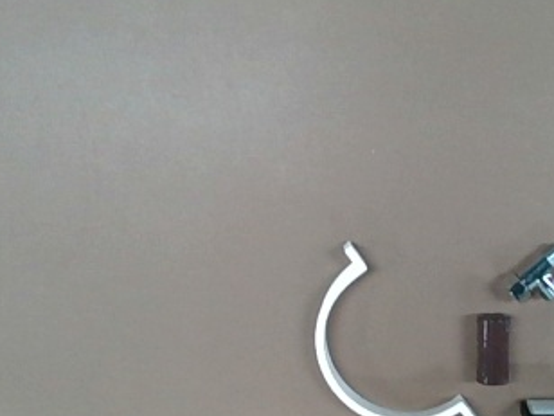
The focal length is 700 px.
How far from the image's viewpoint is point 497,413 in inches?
24.24

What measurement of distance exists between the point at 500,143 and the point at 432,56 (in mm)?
95

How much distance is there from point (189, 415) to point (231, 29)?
1.167 feet

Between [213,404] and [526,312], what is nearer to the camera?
[526,312]

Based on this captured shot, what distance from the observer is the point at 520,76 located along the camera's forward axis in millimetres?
598

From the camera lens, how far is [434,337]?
0.622 metres

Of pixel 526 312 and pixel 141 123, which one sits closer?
pixel 526 312

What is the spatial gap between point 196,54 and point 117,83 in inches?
3.00

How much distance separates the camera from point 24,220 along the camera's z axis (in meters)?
0.678

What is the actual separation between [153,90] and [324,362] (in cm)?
28.6

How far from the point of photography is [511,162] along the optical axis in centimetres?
60.3

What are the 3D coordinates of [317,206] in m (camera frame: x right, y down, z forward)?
(0.037, -0.001, 0.633)

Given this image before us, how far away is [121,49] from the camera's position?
2.144 feet

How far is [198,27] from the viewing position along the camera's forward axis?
0.641 meters

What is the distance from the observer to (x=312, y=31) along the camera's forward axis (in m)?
0.625

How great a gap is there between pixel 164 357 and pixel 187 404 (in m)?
0.051

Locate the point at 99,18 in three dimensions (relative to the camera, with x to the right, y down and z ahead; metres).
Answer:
(-0.153, -0.163, 0.655)

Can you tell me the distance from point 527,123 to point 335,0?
196 mm

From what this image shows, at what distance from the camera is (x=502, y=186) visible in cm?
60.5

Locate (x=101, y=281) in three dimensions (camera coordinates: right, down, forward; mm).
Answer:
(-163, 71, 670)
